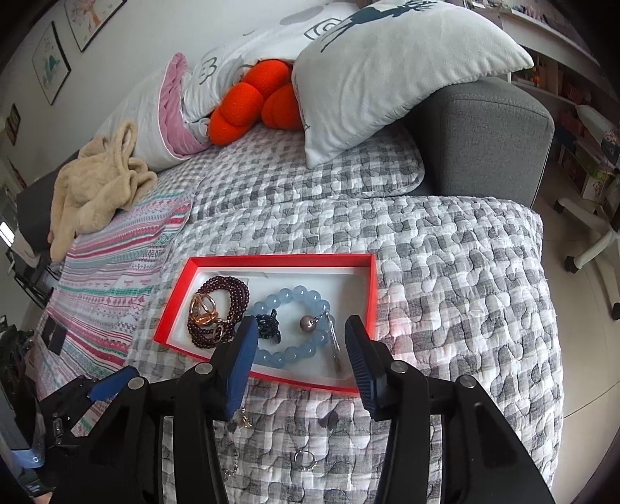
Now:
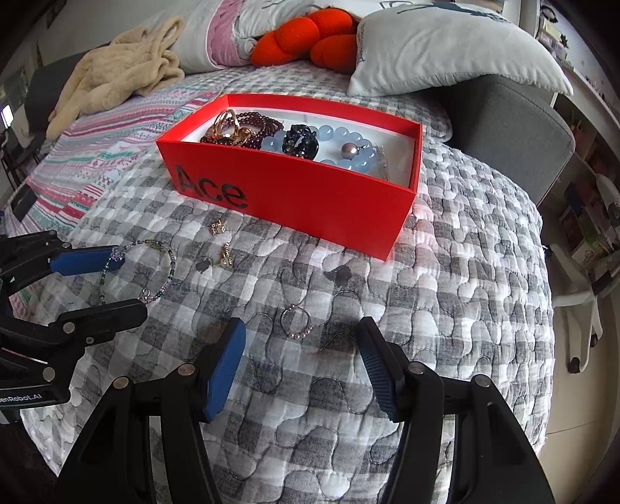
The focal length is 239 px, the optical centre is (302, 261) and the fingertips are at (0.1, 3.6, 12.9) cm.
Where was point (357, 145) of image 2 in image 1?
[314, 315]
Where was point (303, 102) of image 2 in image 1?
[258, 259]
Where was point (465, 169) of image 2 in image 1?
[443, 232]
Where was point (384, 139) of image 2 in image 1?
[341, 280]
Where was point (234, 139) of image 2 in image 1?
[212, 329]
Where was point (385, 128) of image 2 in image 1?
[339, 265]
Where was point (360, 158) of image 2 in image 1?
[318, 333]
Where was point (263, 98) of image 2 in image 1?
[223, 259]
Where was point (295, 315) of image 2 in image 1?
[304, 455]
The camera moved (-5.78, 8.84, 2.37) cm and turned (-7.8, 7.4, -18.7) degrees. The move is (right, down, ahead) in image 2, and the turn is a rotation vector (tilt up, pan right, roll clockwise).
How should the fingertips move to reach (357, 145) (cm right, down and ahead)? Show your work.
Match in image 1: (314, 315)
Lens distortion: too large to triangulate
Depth ≈ 14.5 cm
Right of the camera ≈ 3.7 cm
Down from the camera ≈ -7.9 cm
Offset = (right, down, depth) - fingertips = (3.7, -7.9, 14.5) - (0.1, 3.6, 12.9) = (3.6, -11.5, 1.6) cm
Would closing now pinch that exact spot? no
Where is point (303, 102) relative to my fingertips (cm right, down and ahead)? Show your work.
Match in image 1: (258, 259)
Lens distortion: too large to triangulate
Depth ≈ 16.7 cm
Right of the camera ≈ 0.1 cm
Down from the camera ≈ -13.3 cm
Offset = (right, down, depth) - fingertips = (0.1, -13.3, 16.7) - (0.1, 3.6, 12.9) = (0.0, -16.9, 3.8) cm
Would closing now pinch that exact spot? no
